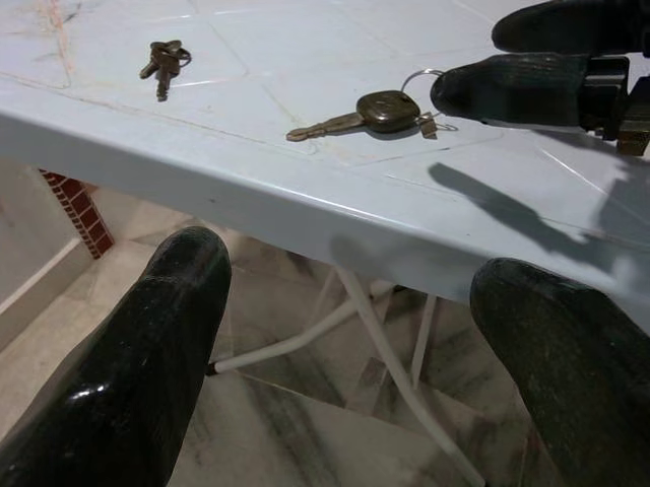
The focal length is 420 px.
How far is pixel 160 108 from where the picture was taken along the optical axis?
246 mm

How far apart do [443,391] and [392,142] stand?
77.3 centimetres

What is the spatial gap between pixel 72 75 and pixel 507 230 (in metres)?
0.281

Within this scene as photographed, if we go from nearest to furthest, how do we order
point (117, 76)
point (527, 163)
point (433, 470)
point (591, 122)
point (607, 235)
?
point (591, 122), point (607, 235), point (527, 163), point (117, 76), point (433, 470)

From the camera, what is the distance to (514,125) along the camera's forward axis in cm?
15.8

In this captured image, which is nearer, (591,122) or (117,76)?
(591,122)

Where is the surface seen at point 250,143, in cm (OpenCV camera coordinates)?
(-4.3, -5.4, 22.6)

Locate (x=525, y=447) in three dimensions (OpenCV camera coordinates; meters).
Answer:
(0.395, 0.415, 0.819)

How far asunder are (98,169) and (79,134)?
0.072 feet

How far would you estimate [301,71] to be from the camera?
0.280 metres

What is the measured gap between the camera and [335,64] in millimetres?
289

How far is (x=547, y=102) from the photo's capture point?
0.463 feet

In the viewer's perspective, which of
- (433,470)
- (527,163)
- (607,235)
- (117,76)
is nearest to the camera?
(607,235)

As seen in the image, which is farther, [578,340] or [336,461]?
[336,461]

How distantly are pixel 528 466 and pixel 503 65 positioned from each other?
2.915 ft

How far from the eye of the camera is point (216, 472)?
2.592ft

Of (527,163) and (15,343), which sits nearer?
(527,163)

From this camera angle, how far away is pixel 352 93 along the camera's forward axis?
26.3 cm

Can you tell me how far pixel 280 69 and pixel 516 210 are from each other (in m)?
0.181

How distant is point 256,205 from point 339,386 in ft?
2.437

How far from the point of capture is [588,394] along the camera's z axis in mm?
64

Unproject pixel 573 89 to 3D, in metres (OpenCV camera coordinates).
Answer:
(0.080, -0.049, 0.133)

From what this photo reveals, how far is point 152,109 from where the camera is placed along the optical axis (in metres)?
0.246
